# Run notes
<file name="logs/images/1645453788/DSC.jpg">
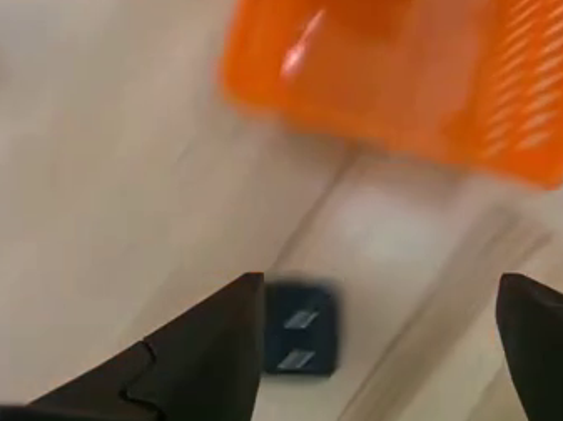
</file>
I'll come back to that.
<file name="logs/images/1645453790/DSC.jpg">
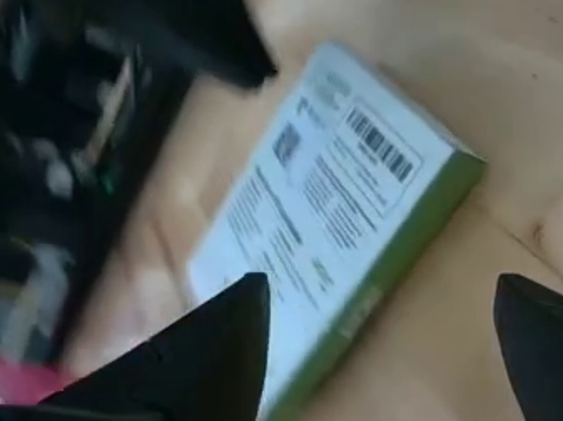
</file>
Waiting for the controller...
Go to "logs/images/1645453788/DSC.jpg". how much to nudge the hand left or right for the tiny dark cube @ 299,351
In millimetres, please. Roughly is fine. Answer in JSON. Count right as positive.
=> {"right_mm": -24}
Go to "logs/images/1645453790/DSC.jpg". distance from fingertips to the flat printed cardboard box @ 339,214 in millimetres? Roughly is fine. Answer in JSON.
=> {"value_mm": 60}
